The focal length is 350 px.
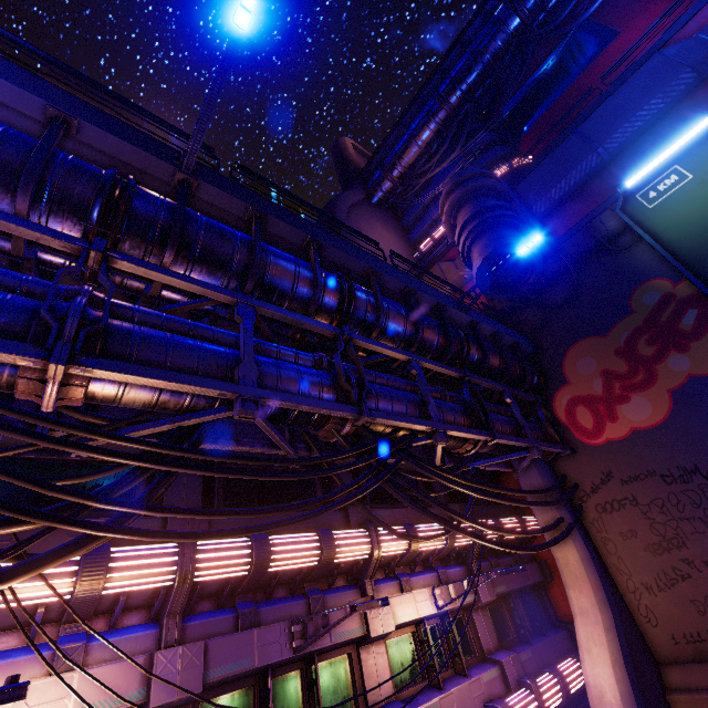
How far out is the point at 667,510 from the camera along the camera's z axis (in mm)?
11367

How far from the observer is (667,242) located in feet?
41.0

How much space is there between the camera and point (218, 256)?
6957mm

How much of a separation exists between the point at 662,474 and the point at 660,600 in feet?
12.5

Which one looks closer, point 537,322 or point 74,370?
point 74,370

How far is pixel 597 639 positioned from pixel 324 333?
37.7ft

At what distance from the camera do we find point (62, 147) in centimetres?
632

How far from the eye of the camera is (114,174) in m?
6.05

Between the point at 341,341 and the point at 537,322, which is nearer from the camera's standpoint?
the point at 341,341

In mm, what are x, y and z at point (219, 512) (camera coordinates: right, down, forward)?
(-1979, 2337, 5211)

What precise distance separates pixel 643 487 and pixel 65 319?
16.3m

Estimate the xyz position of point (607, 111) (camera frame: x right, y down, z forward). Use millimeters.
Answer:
(12472, -11929, 17391)

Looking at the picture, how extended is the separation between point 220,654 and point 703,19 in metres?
28.8

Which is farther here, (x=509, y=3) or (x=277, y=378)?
(x=509, y=3)

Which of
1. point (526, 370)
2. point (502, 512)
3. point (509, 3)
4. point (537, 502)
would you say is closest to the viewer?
point (537, 502)

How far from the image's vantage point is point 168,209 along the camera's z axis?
6.53 metres

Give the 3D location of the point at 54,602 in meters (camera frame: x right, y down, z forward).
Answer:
(-5.01, 4.16, 5.93)

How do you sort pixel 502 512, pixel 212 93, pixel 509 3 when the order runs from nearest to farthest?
pixel 212 93, pixel 502 512, pixel 509 3

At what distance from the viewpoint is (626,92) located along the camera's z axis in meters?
16.9

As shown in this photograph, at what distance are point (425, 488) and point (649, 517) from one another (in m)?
7.35

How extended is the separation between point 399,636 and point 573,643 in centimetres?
843

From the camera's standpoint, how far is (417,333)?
10086 millimetres

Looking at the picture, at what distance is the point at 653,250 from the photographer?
13.3 meters
